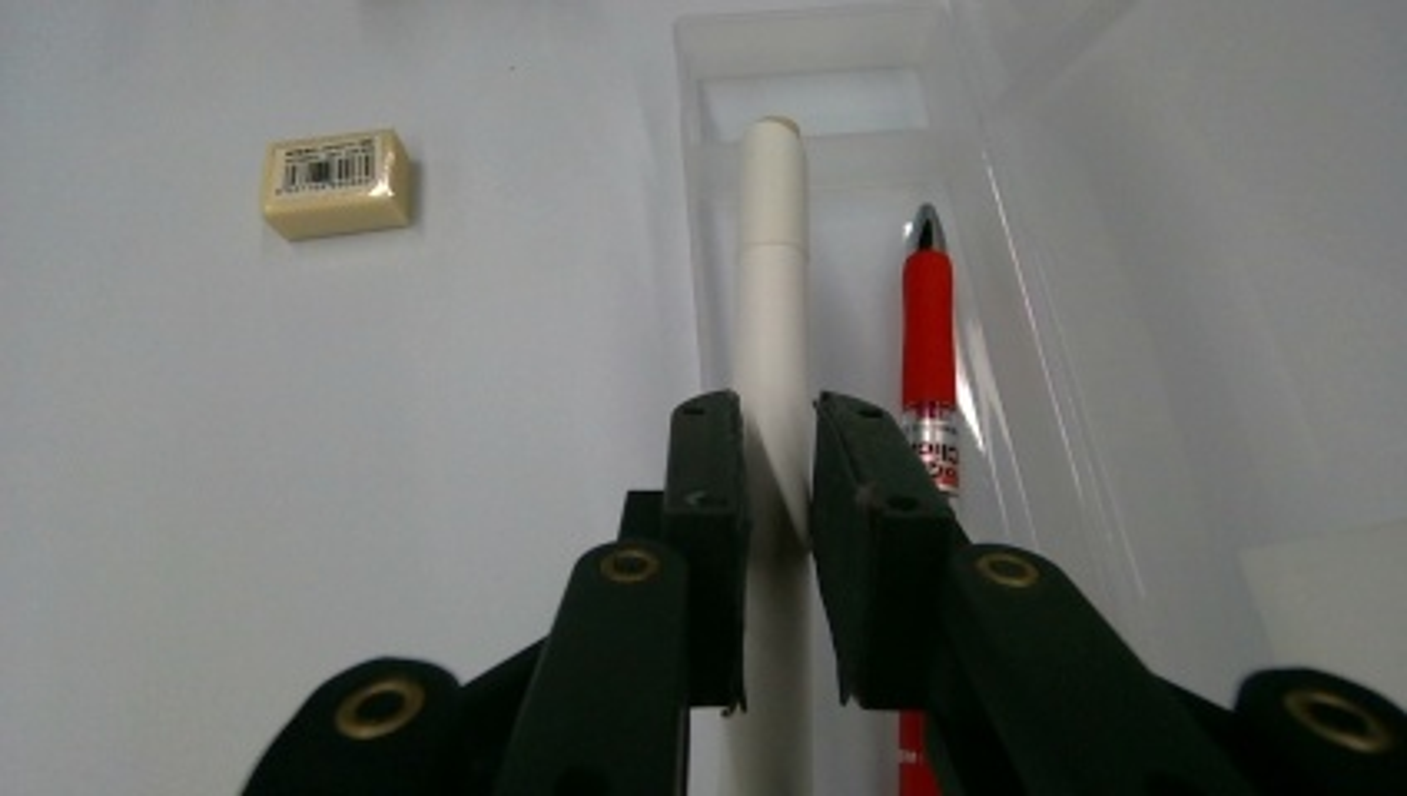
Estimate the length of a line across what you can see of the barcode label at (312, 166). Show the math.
True span ≈ 2.4 cm
Edges: (278, 169), (374, 163)
Span in the image = sqrt((374 - 278)^2 + (169 - 163)^2) = 96 px
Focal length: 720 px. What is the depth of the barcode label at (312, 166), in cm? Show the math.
Depth = focal length * true span / span in the image = 720 * 2.4 / 96 = 18.0 cm
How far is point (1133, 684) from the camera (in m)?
0.051
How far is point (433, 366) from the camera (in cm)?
17.3
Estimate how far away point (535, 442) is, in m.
0.165
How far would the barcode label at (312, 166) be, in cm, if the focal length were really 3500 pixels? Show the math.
Depth = focal length * true span / span in the image = 3500 * 2.4 / 96 = 87.5 cm
